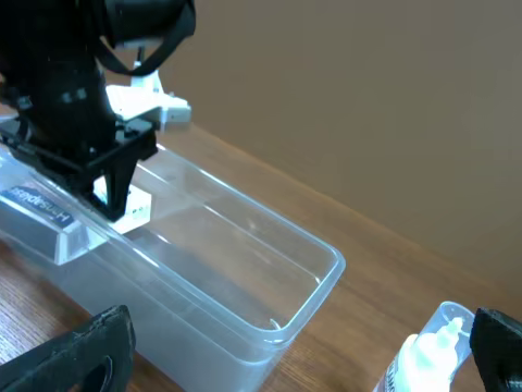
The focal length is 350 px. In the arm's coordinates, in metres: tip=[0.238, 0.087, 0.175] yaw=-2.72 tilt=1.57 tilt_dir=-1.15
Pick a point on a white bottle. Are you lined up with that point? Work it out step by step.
White bottle: pixel (432, 354)
Where the gripper would land if lowered vertically: below the picture
Offset right in the picture ~ 0.110 m
Offset up in the picture ~ 0.087 m
Picture right, in the arm's axes = (cos(yaw), sin(yaw)) = (cos(-2.72), sin(-2.72)) = (-0.912, -0.409)
Picture up, in the arm's axes = (-sin(yaw), cos(yaw)) = (0.409, -0.912)
Move = offset right * picture right + offset up * picture up = 0.110 * (-0.912, -0.409) + 0.087 * (0.409, -0.912) = (-0.065, -0.124) m
Target = tip + move = (0.238, 0.087) + (-0.065, -0.124) = (0.173, -0.037) m
Distance to move = sqrt((-0.065)**2 + (-0.124)**2) = 0.140 m
Lined up (within 0.02 m)? 0.140 >= 0.02, so no
